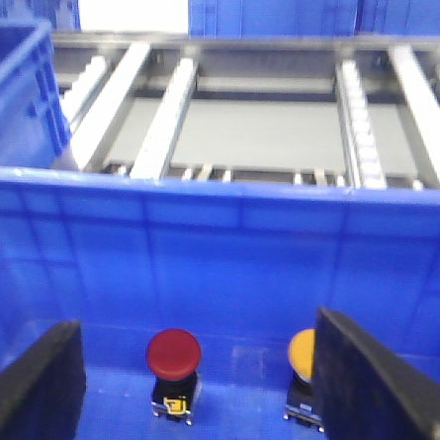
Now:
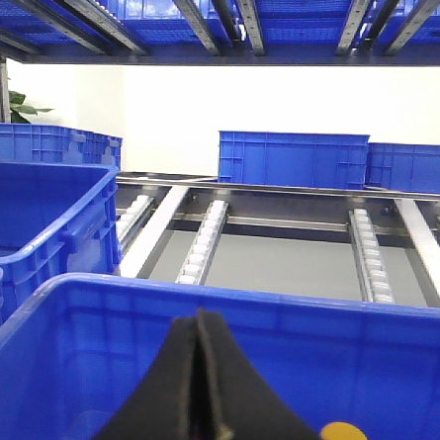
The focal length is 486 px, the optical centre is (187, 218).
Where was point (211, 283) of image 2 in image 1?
[178, 159]
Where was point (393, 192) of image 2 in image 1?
[386, 38]
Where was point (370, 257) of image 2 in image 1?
[357, 120]
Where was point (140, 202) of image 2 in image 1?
[95, 66]
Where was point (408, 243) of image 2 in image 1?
[401, 100]
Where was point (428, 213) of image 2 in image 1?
[425, 63]
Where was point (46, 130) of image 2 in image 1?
out of view
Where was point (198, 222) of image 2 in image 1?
[163, 87]
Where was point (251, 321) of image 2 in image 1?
[208, 219]
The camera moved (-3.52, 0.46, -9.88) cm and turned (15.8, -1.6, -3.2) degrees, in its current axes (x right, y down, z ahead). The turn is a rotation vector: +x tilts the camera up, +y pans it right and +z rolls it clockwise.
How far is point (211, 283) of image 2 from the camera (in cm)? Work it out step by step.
Match in image 1: (178, 159)
Lens distortion: small
Without the rotation = (178, 159) rotated by (-15.8, 1.6, 3.2) degrees = (191, 294)
Shift in x = 191 - 211 = -20 px
Pixels from centre = 191 - 187 = 4 px
Depth = (focal length * move right - pixels from centre * move ahead) / shift = (486 * (-3.52) - 4 * (-9.88)) / (-20) = (-1710.72 - (-39.52)) / (-20) = -1671.2 / (-20) = 83.6 cm
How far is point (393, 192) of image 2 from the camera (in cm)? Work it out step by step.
Match in image 1: (386, 38)
Lens distortion: small
Without the rotation = (386, 38) rotated by (-15.8, 1.6, 3.2) degrees = (396, 189)
Shift in x = 396 - 393 = 3 px, too small to triangulate
Depth by eye ~ 107.6 cm
